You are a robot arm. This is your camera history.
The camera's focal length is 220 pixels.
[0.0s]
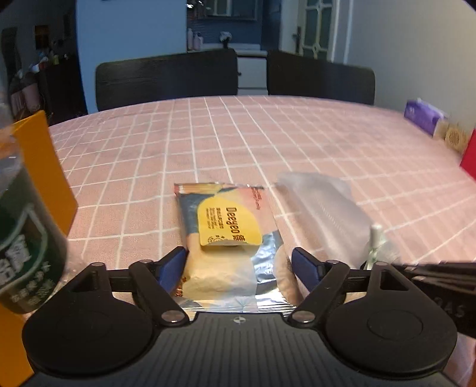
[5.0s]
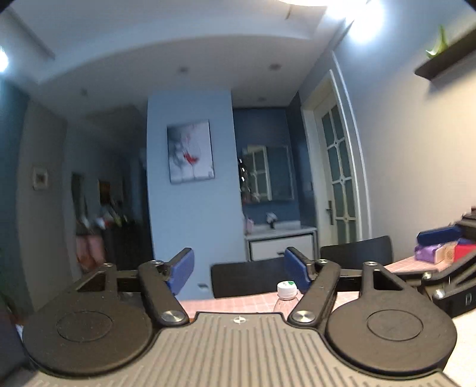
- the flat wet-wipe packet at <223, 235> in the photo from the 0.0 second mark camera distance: 6.1 inches
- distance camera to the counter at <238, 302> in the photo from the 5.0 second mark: 29.8 inches
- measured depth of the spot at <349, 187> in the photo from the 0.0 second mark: 9.8 inches
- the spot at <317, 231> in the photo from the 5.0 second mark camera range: 86.9 inches
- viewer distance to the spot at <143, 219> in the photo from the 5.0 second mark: 153.0 inches
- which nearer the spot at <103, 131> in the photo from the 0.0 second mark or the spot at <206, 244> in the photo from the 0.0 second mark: the spot at <206, 244> in the photo from the 0.0 second mark
